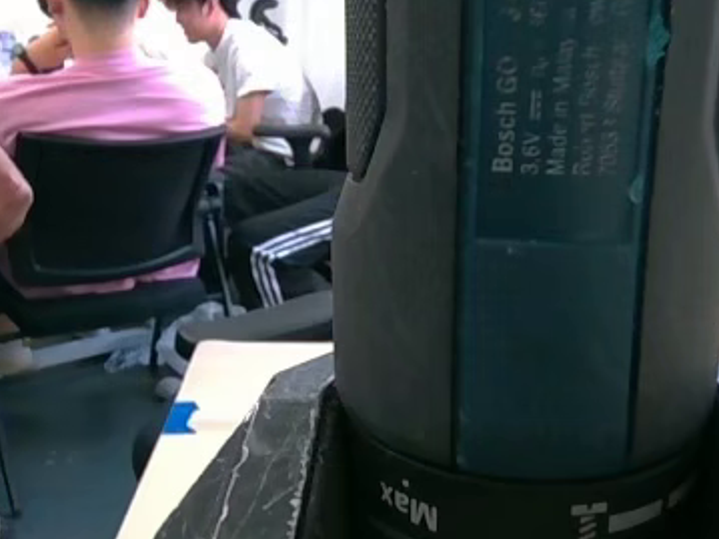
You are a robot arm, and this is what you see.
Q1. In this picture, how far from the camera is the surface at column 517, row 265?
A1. 6.2 cm

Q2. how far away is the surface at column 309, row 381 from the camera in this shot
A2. 8.4 cm

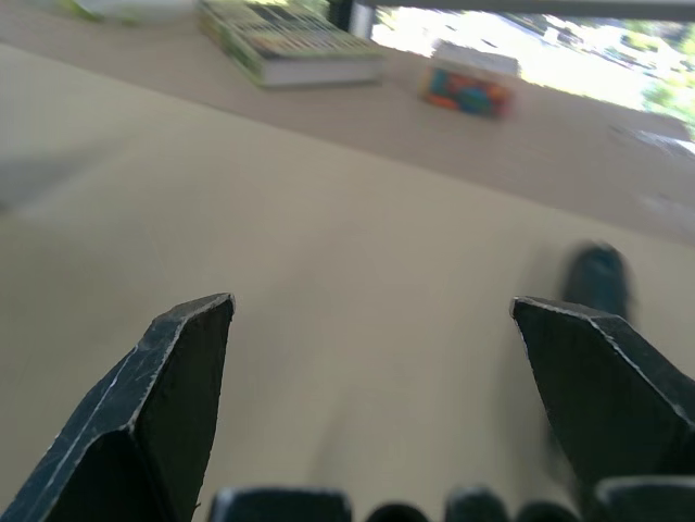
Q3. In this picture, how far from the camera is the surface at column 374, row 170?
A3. 33.5 cm

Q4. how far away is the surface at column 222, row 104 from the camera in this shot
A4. 38.6 cm

